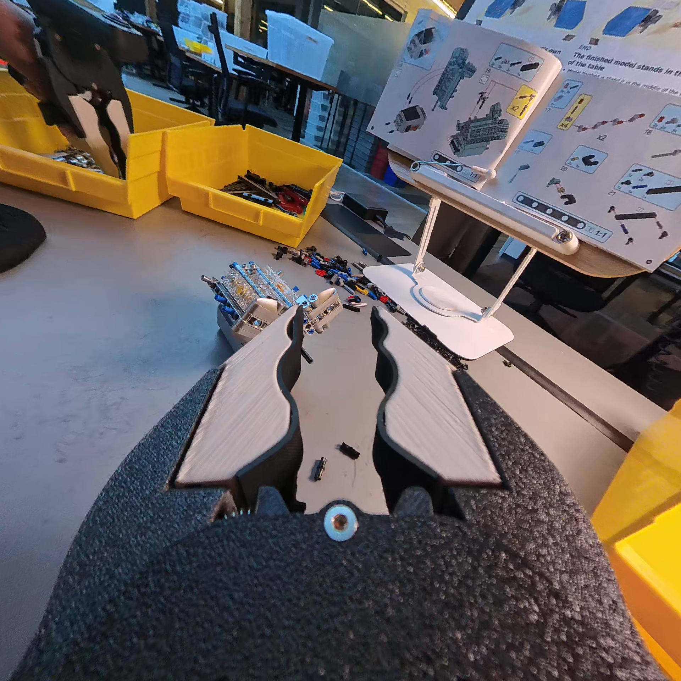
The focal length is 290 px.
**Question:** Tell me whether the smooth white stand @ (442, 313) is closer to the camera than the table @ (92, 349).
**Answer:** nope

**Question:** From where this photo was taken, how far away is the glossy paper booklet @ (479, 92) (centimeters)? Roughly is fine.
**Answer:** It's 31 centimeters away.

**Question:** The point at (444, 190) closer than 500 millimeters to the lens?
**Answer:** yep

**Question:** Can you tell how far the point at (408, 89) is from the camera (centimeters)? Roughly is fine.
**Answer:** 35 centimeters.

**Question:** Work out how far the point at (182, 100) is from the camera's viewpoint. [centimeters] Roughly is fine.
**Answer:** I'd say 415 centimeters.

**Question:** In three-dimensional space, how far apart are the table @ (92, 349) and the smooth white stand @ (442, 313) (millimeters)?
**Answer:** Close to 405 millimeters.

